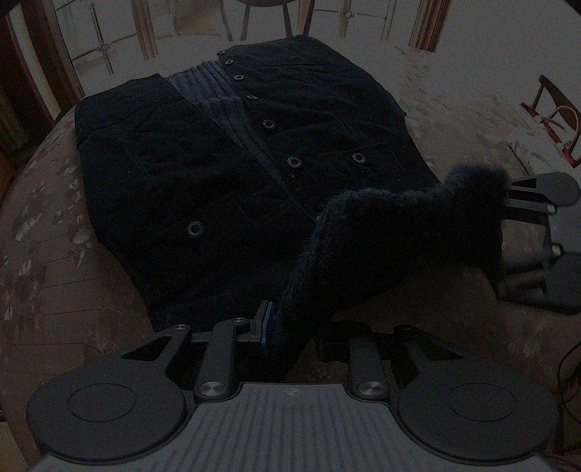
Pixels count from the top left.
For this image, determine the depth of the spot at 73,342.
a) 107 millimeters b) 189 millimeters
b) 189 millimeters
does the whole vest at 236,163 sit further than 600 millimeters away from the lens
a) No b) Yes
a) No
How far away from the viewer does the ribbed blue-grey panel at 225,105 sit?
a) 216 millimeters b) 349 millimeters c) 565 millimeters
b) 349 millimeters
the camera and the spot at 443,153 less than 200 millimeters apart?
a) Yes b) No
b) No
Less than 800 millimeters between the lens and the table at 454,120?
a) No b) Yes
b) Yes
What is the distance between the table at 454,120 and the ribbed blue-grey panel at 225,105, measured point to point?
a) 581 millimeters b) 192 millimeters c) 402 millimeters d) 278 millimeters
c) 402 millimeters
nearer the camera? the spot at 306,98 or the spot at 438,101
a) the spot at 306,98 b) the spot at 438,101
a) the spot at 306,98
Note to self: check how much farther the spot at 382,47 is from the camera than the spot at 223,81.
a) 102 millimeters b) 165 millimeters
b) 165 millimeters
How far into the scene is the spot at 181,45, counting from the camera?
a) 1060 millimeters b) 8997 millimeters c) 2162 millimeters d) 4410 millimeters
c) 2162 millimeters
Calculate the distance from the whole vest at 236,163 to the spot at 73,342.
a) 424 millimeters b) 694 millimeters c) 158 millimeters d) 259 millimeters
d) 259 millimeters
